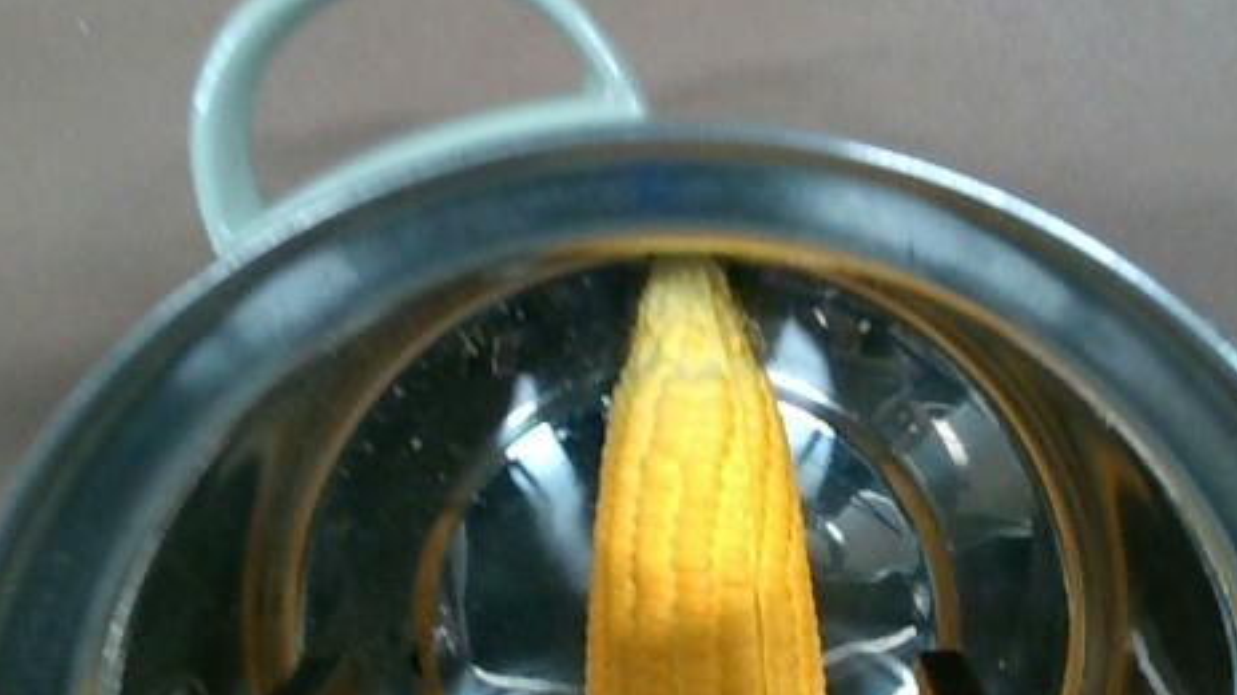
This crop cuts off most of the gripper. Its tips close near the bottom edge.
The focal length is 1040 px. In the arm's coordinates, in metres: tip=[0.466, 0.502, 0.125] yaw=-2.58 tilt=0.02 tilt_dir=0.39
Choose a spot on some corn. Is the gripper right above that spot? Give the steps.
Corn: at (706, 589)
Where the gripper would land: (644, 639)
Gap right in the image ≈ 0.011 m
Gap up in the image ≈ 0.008 m
Image right, in the arm's axes = (cos(yaw), sin(yaw)) = (cos(-2.58), sin(-2.58)) = (-0.846, -0.533)
Image up, in the arm's axes = (-sin(yaw), cos(yaw)) = (0.533, -0.846)
Move = gap right * image right + gap up * image up = 0.011 * (-0.846, -0.533) + 0.008 * (0.533, -0.846) = (-0.005, -0.013) m
New position = tip + move = (0.466, 0.502) + (-0.005, -0.013) = (0.461, 0.489) m
Length of the move = sqrt((-0.005)^2 + (-0.013)^2) = 0.014 m
Lined up (within 0.02 m)? 0.014 < 0.02, so yes
